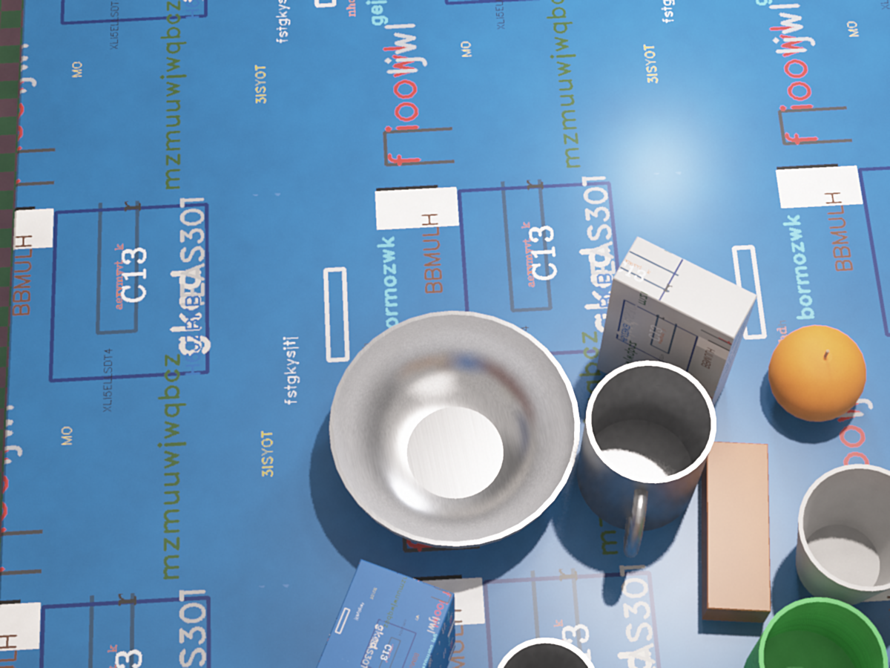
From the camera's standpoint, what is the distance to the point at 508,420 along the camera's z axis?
139.2 centimetres

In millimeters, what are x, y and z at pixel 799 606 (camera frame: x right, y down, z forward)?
(246, 189, 1259)

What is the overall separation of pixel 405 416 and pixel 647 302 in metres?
0.231

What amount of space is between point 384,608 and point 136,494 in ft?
0.908

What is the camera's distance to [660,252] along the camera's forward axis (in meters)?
1.269

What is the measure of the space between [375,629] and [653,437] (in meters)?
0.310

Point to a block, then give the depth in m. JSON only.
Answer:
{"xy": [736, 533], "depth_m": 1.327}

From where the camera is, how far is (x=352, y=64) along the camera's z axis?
1.526m

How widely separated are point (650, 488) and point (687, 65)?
0.422 m

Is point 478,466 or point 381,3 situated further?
point 381,3

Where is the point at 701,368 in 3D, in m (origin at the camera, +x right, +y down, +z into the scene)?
(0.185, 0.025, 1.312)

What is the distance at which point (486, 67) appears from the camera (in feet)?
4.999

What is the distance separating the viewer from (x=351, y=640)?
3.877ft

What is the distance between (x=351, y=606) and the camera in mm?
1191

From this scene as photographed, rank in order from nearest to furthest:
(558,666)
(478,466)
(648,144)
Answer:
(558,666) < (478,466) < (648,144)

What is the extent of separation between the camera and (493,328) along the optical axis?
1373mm

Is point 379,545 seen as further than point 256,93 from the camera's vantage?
No

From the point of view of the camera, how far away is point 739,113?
4.935 ft

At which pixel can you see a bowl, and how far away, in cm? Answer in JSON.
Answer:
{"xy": [454, 429], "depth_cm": 139.2}
